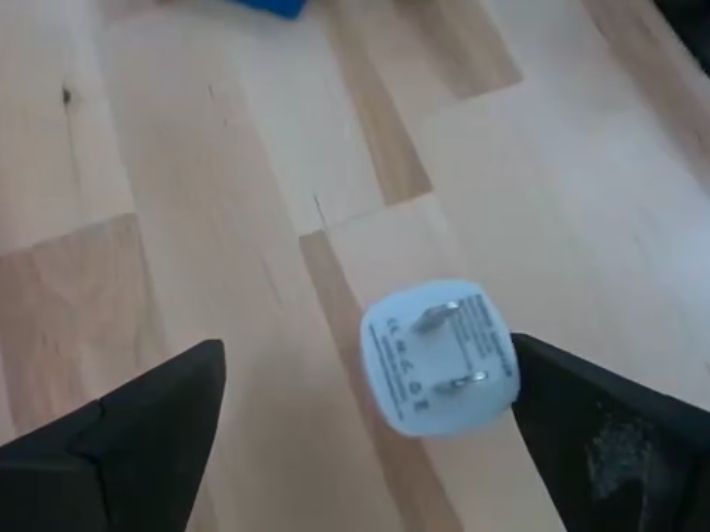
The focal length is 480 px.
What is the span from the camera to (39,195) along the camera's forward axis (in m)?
0.14

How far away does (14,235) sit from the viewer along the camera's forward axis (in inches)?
5.49

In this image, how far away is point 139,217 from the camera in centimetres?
14.2

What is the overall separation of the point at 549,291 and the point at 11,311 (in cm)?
15.5

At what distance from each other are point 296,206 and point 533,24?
10.4cm

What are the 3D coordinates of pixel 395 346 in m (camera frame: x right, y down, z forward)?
(0.008, 0.016, 0.097)

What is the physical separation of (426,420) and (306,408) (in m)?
0.04

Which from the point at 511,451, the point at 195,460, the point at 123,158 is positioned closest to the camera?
the point at 195,460

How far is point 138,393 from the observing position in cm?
7.3

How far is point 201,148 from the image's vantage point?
0.493 feet

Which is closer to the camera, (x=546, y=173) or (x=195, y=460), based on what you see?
(x=195, y=460)

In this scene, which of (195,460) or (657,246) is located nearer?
(195,460)

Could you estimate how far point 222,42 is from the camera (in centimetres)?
16.3

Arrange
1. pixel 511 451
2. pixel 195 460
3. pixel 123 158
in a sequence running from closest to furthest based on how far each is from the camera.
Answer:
pixel 195 460, pixel 511 451, pixel 123 158

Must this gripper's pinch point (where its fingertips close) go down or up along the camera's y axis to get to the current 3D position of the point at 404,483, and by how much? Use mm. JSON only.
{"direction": "down", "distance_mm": 35}

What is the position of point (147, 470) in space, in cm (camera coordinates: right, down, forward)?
(-3.0, 3.0, 6.7)

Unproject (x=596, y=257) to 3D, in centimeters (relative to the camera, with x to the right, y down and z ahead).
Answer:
(6.9, -0.2, 14.2)

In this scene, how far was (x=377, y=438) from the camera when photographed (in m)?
0.12

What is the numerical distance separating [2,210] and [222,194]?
0.229 ft

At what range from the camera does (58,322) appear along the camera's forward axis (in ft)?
0.43

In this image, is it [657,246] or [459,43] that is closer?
[657,246]

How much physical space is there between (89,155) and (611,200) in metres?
0.16

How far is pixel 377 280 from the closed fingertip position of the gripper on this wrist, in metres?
0.03

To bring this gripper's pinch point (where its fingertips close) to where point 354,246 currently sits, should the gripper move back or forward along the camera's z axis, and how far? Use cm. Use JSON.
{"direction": "forward", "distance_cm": 3.1}

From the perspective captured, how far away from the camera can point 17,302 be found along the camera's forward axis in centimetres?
13.3

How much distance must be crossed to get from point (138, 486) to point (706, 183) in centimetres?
17.0

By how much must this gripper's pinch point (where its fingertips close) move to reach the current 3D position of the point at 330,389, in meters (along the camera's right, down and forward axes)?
(-0.010, 0.013, 0.019)
